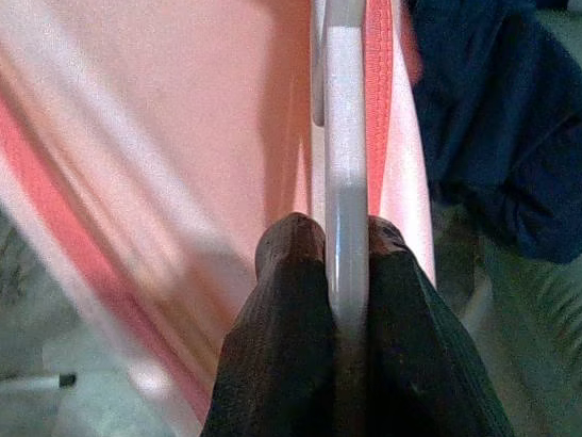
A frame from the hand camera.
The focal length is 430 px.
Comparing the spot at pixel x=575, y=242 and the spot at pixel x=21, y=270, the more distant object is the spot at pixel x=21, y=270.
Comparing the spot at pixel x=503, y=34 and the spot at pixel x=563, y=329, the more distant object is the spot at pixel x=563, y=329.
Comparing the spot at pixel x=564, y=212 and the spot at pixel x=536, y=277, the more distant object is the spot at pixel x=536, y=277.
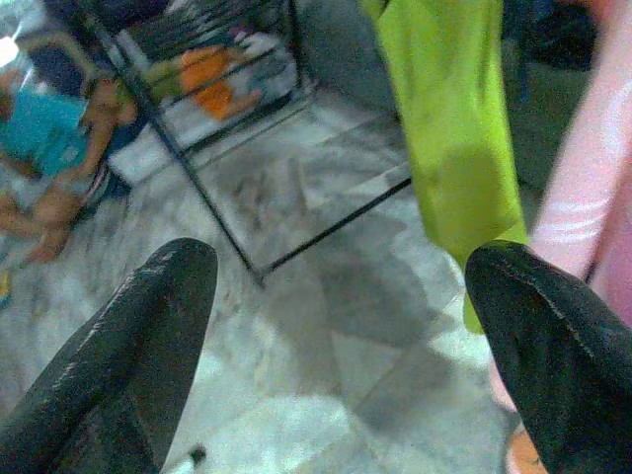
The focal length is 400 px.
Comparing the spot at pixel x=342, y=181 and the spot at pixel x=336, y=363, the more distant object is the spot at pixel x=342, y=181.
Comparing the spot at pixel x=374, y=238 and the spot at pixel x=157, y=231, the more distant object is the spot at pixel x=157, y=231.
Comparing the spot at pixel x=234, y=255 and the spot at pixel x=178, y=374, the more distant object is the spot at pixel x=234, y=255.
